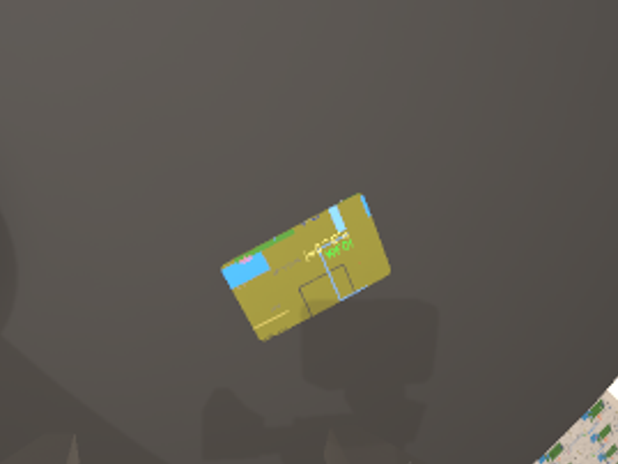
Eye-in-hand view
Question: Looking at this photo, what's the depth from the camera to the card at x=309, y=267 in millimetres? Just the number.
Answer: 264

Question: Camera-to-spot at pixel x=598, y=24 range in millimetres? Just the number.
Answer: 278

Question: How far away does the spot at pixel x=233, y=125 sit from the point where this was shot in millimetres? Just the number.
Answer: 228

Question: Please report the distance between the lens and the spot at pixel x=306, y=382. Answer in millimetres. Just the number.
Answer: 290

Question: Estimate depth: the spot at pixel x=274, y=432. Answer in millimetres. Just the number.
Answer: 297

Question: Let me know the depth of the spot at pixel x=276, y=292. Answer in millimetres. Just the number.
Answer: 263

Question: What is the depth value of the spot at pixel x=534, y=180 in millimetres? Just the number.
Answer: 295

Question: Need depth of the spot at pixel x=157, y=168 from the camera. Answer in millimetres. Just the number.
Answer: 223

